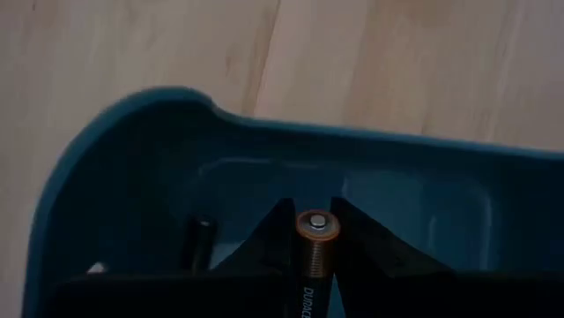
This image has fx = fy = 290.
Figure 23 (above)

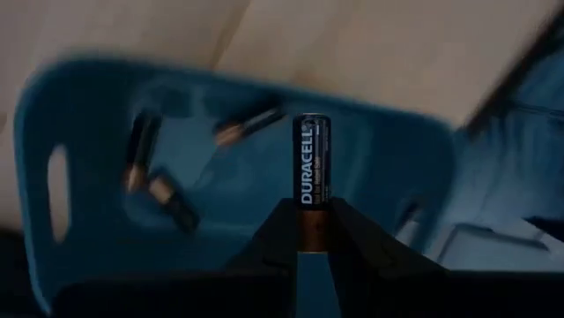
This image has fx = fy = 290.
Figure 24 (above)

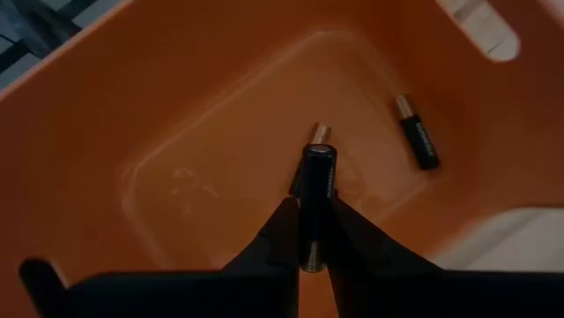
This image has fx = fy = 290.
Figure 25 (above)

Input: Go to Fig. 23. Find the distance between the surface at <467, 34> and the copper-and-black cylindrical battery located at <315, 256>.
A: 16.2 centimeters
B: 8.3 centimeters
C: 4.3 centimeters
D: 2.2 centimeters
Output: A
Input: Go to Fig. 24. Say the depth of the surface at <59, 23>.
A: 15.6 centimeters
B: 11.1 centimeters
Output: A
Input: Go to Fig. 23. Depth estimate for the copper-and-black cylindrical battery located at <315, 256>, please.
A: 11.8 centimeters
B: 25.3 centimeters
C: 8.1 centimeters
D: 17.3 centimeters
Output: C
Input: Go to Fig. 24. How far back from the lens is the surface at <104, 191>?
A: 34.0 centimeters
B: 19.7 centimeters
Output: B
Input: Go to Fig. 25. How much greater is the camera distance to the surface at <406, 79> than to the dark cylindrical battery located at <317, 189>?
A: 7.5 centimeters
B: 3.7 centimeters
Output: A
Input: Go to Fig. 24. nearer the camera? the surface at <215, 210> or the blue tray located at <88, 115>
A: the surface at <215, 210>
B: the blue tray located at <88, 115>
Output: B
